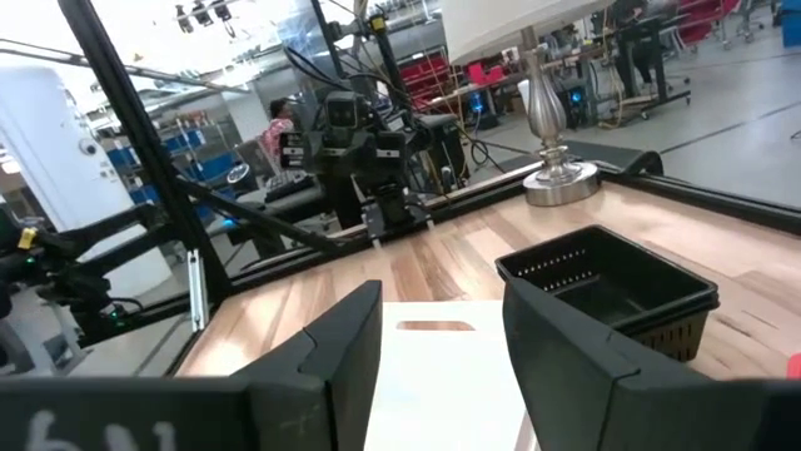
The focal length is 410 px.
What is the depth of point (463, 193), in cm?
78.6
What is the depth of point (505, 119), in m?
3.884
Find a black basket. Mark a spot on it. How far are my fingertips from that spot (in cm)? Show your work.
Where the fingertips would meet: at (441, 296), depth ≈ 10.9 cm
Black basket: at (593, 268), depth ≈ 41.0 cm
Ahead = object depth − fingertip depth = 41.0 − 10.9 = 30.1 cm
Right of the fingertips ≈ 18.4 cm
Down from the fingertips ≈ 2.4 cm
Distance = √(ahead² + right² + down²) = √(30.1² + 18.4² + 2.4²) = 35.4 cm
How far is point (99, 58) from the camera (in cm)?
54.1
